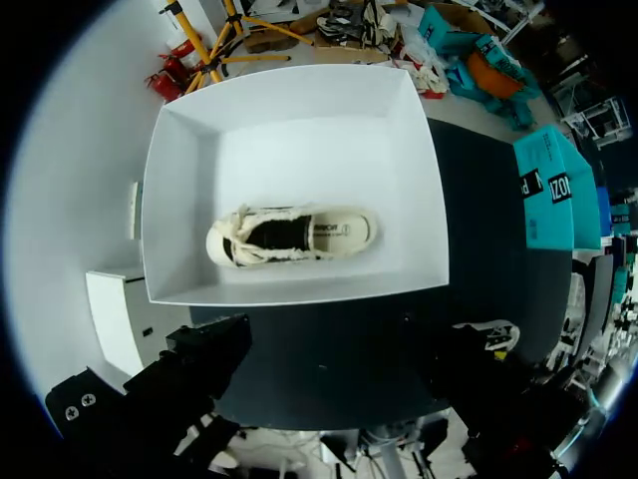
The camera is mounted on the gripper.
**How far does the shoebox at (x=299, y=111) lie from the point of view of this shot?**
~313 mm.

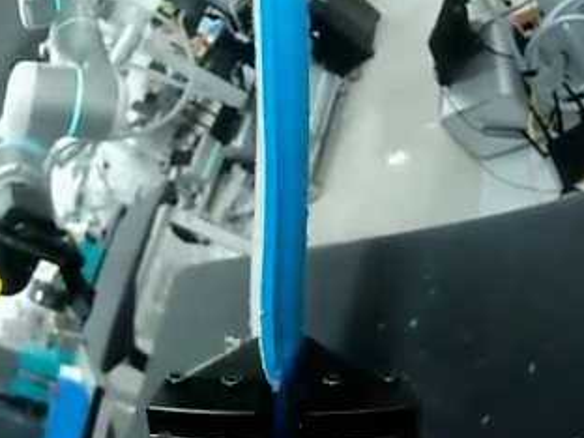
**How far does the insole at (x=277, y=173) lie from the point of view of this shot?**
~78 mm.

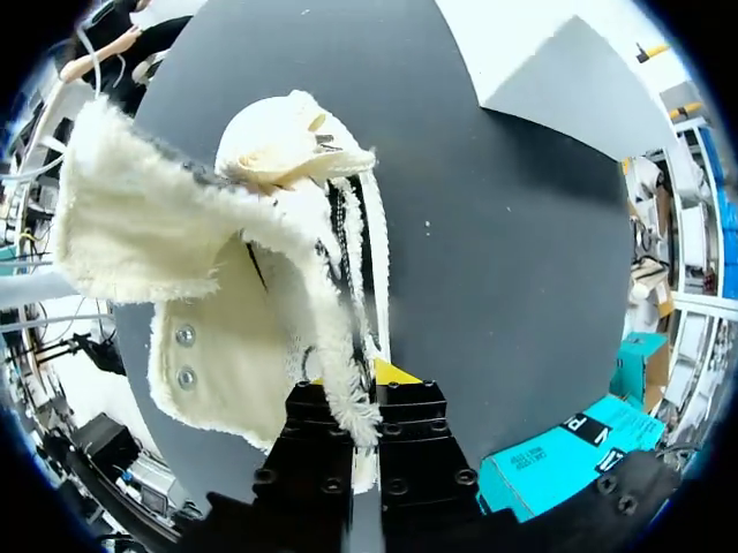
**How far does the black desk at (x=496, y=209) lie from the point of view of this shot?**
~176 mm.

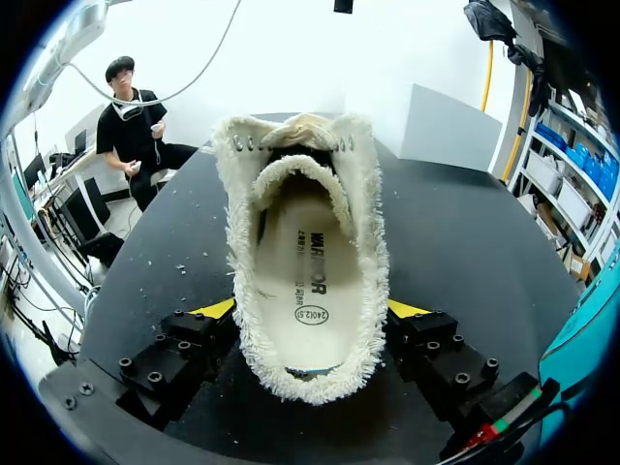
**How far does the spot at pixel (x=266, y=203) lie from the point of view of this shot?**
~126 mm.

